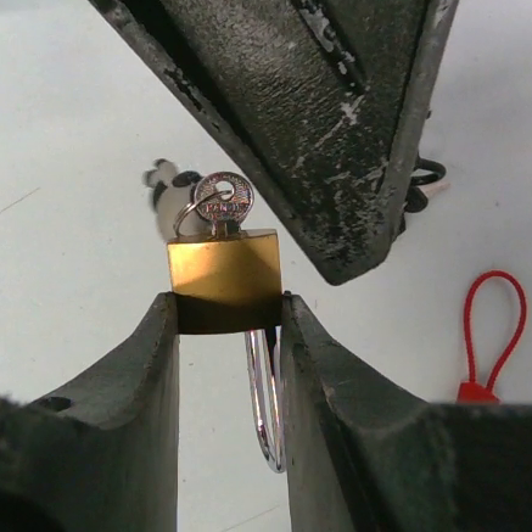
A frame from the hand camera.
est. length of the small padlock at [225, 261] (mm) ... 43
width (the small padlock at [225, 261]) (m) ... 0.029
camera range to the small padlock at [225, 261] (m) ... 0.138
